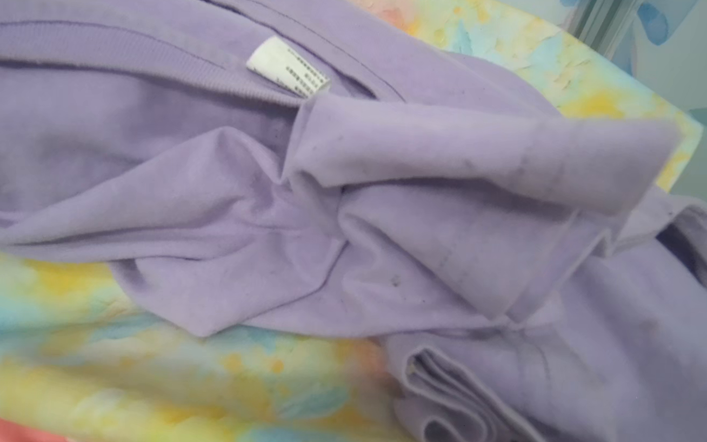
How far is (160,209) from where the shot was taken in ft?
0.397

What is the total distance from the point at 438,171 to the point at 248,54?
0.089 meters

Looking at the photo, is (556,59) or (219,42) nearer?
(219,42)

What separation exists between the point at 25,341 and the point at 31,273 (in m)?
0.031

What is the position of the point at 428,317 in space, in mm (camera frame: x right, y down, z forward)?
(22, 28, 110)

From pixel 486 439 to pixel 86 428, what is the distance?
103 mm

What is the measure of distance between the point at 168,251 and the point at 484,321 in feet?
0.350

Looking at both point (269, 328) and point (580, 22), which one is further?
point (580, 22)

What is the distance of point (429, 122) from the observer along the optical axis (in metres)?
0.087

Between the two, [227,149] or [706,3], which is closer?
[227,149]

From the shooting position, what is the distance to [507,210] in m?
0.089

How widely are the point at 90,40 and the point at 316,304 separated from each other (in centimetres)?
10.6

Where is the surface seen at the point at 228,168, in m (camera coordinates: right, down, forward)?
(-0.044, -0.017, 0.128)

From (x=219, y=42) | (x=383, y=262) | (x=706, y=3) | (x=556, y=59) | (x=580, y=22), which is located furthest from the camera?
(x=580, y=22)

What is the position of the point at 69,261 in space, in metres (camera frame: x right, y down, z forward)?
(-0.098, 0.013, 0.120)

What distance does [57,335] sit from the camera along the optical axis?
0.383 feet

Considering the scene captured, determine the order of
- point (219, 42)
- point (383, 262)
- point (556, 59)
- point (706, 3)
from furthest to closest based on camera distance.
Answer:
point (706, 3)
point (556, 59)
point (219, 42)
point (383, 262)

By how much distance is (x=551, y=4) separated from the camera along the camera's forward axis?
40.6 cm

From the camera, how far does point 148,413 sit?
0.281 ft

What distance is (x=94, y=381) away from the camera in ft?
0.310

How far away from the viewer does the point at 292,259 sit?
0.130 metres

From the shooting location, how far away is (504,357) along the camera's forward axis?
0.320 feet

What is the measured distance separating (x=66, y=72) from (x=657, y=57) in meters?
0.445
